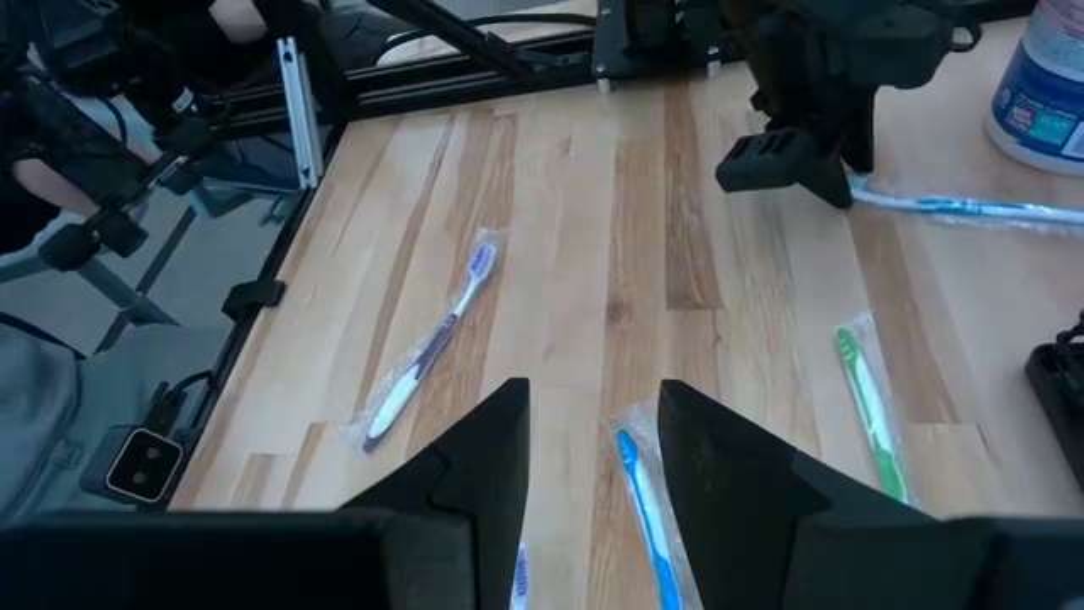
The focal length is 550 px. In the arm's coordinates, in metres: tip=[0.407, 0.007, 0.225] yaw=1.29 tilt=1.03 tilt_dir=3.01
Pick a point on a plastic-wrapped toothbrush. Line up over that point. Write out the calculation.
Plastic-wrapped toothbrush: pixel (957, 205)
Spot straight below the gripper: (666, 603)
Error right in the image ≈ 0.235 m
Error up in the image ≈ 0.240 m
Image right, in the arm's axes = (cos(yaw), sin(yaw)) = (cos(1.29), sin(1.29)) = (0.277, 0.961)
Image up, in the arm's axes = (-sin(yaw), cos(yaw)) = (-0.961, 0.277)
Move = error right * image right + error up * image up = 0.235 * (0.277, 0.961) + 0.240 * (-0.961, 0.277) = (-0.166, 0.292) m
New position = tip + move = (0.407, 0.007) + (-0.166, 0.292) = (0.241, 0.299) m
Distance to move = sqrt((-0.166)^2 + 0.292^2) = 0.336 m
Lined up already (within 0.02 m)? 0.336 >= 0.02, so no
